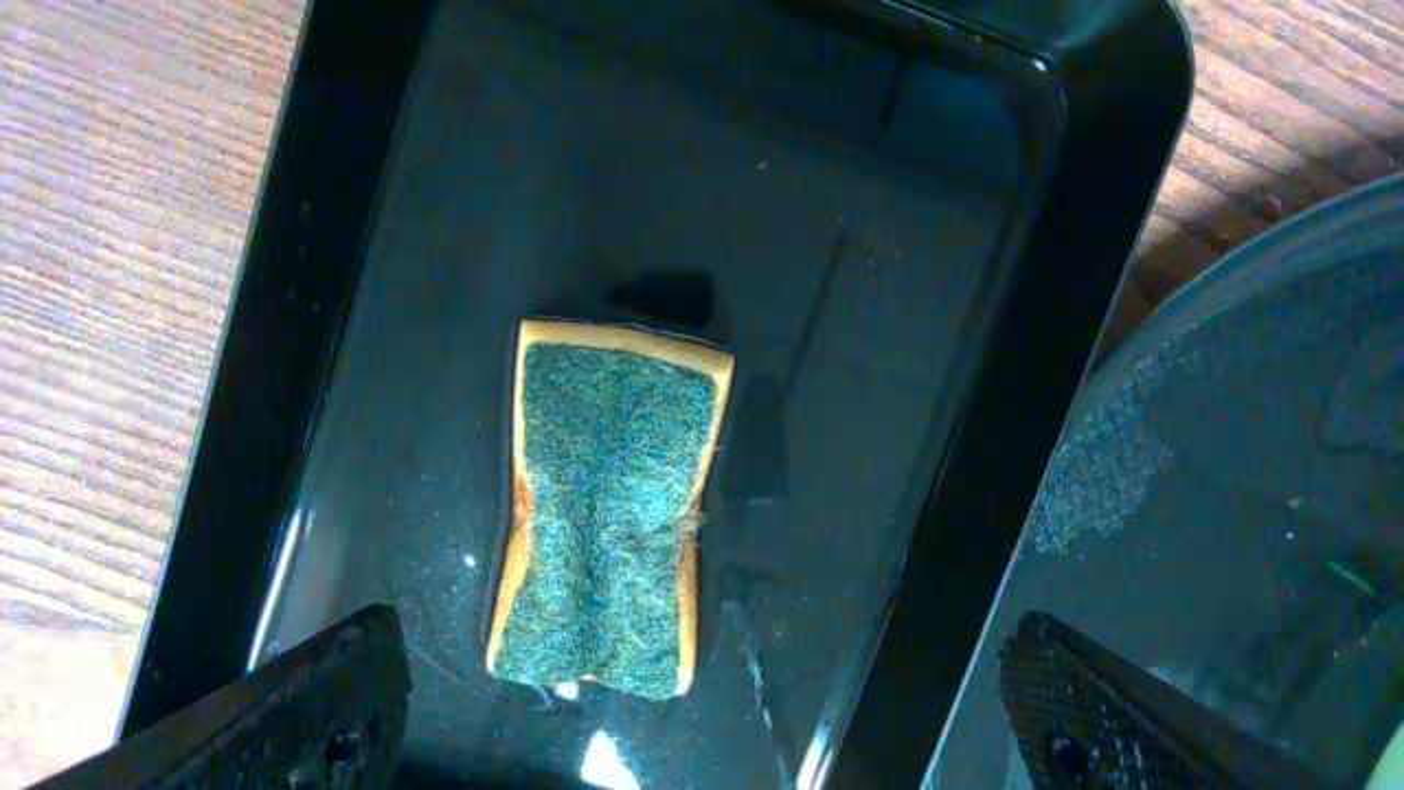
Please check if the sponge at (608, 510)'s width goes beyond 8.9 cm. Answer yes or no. No
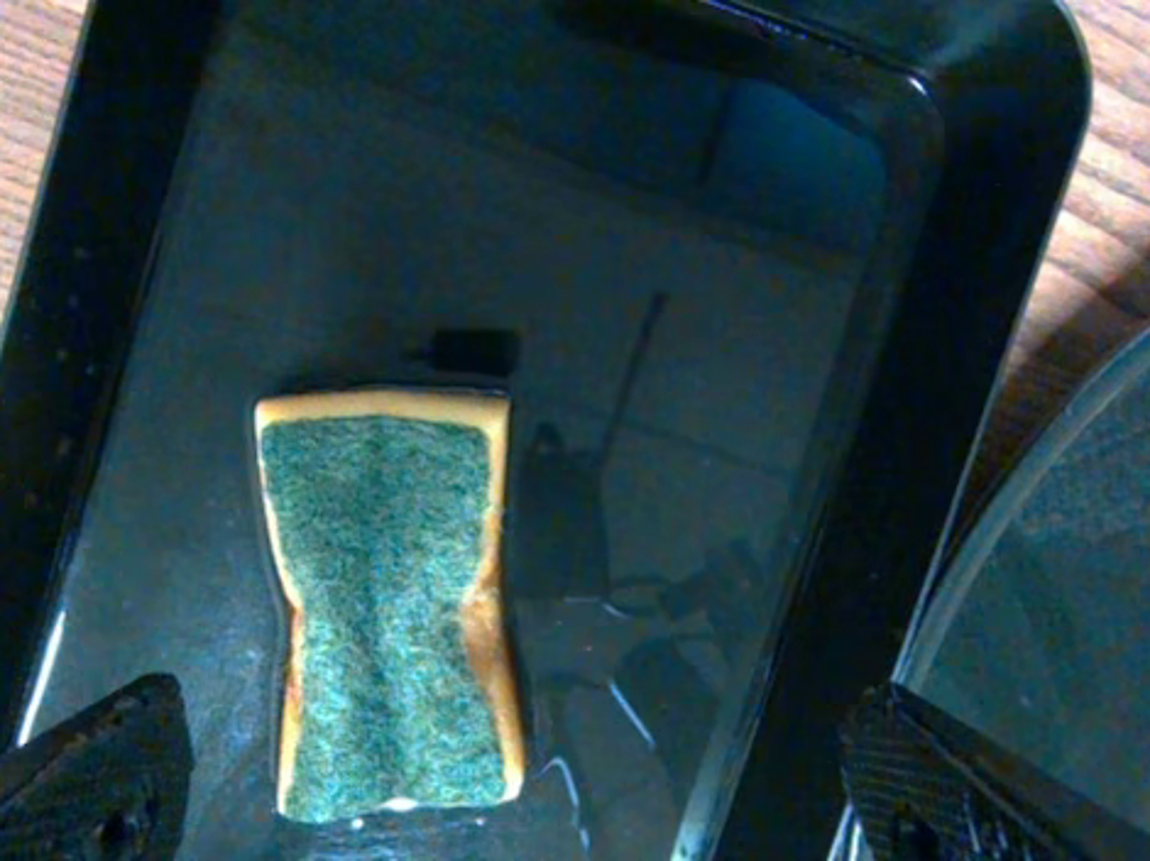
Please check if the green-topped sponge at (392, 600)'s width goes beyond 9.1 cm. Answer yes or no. No
